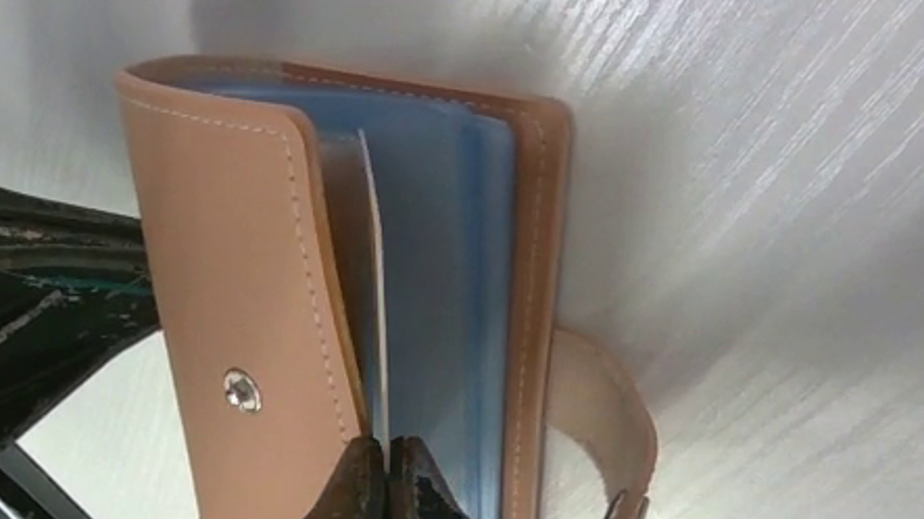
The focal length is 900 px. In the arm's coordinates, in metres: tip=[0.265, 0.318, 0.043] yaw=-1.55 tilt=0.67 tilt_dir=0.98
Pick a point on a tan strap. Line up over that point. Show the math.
Tan strap: at (599, 413)
Spot straight below the gripper: (423, 420)
Error right in the image ≈ 0.024 m
Error up in the image ≈ -0.001 m
Image right, in the arm's axes = (cos(yaw), sin(yaw)) = (cos(-1.55), sin(-1.55)) = (0.021, -1.000)
Image up, in the arm's axes = (-sin(yaw), cos(yaw)) = (1.000, 0.021)
Move = error right × image right + error up × image up = 0.024 × (0.021, -1.000) + (-0.001) × (1.000, 0.021) = (0.000, -0.024) m
New position = tip + move = (0.265, 0.318) + (0.000, -0.024) = (0.265, 0.294) m
Length of the move = √(0.000² + (-0.024)²) = 0.024 m
Lined up before moving (within 0.02 m)? 0.024 ≥ 0.02, so no
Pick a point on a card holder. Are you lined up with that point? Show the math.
Card holder: at (236, 121)
Spot straight below the gripper: (423, 420)
Error right in the image ≈ -0.027 m
Error up in the image ≈ 0.052 m
Image right, in the arm's axes = (cos(yaw), sin(yaw)) = (cos(-1.55), sin(-1.55)) = (0.021, -1.000)
Image up, in the arm's axes = (-sin(yaw), cos(yaw)) = (1.000, 0.021)
Move = error right × image right + error up × image up = -0.027 × (0.021, -1.000) + 0.052 × (1.000, 0.021) = (0.051, 0.028) m
New position = tip + move = (0.265, 0.318) + (0.051, 0.028) = (0.316, 0.346) m
Length of the move = √(0.051² + 0.028²) = 0.058 m
Lined up (within 0.02 m)? 0.058 ≥ 0.02, so no
